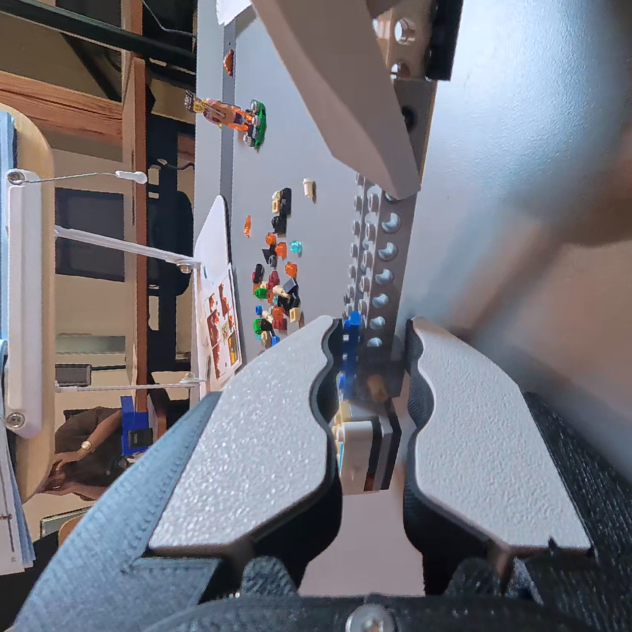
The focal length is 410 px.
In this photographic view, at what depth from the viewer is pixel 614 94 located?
0.09 meters

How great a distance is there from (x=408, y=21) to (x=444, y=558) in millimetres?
107

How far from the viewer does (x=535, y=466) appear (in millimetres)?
69

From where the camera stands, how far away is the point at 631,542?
0.177 ft

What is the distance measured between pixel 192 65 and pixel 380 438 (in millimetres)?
1611

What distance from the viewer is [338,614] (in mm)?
48

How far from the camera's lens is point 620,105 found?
0.09m

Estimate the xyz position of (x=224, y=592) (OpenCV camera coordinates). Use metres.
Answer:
(-0.013, 0.043, 0.062)

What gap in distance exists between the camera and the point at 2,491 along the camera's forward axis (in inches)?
13.43

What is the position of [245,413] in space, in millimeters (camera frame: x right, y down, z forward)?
(-14, 22, 89)

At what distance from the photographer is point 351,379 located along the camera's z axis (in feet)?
0.43

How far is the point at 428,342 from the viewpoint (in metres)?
0.11

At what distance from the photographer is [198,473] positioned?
7.6cm

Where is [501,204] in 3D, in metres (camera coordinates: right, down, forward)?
(0.059, -0.034, 0.123)
